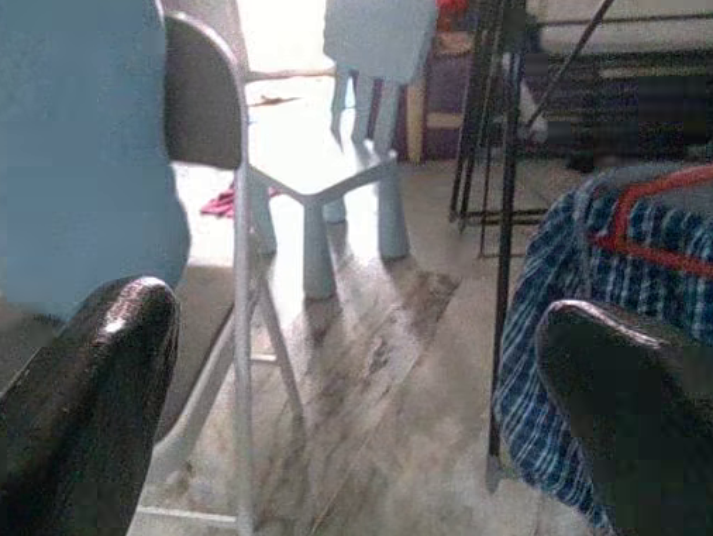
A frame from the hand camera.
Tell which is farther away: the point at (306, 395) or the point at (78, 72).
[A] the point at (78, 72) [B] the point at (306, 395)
B

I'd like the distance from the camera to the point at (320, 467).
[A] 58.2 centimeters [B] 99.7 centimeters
B

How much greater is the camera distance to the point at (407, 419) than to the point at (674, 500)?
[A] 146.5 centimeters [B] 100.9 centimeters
B

